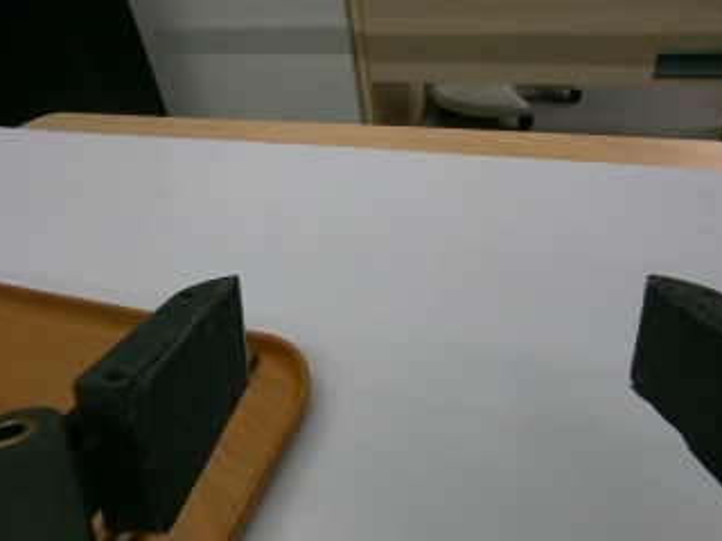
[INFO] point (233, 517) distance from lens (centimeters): 16.9
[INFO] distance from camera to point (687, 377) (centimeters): 8.1
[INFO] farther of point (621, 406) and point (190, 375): point (621, 406)
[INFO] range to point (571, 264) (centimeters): 26.2
